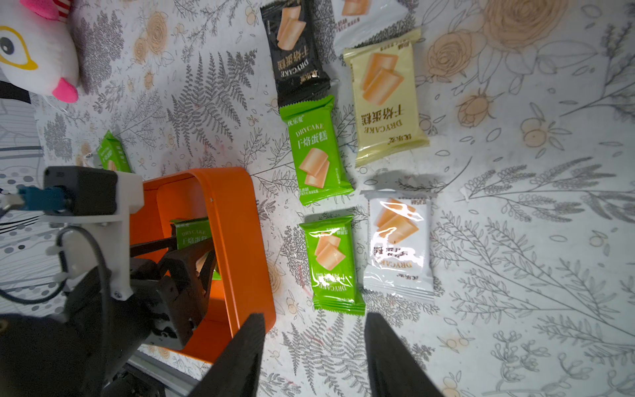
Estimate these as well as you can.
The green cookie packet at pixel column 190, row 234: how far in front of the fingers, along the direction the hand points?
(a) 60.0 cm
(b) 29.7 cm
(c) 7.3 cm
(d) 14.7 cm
d
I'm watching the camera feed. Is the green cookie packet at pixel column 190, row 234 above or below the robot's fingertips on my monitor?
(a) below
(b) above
b
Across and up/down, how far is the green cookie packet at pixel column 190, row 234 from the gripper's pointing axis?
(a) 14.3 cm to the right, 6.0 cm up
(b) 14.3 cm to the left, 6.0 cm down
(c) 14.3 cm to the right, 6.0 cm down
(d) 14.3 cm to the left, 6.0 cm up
b
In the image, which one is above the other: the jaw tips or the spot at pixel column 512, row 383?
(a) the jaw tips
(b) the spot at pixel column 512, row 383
a
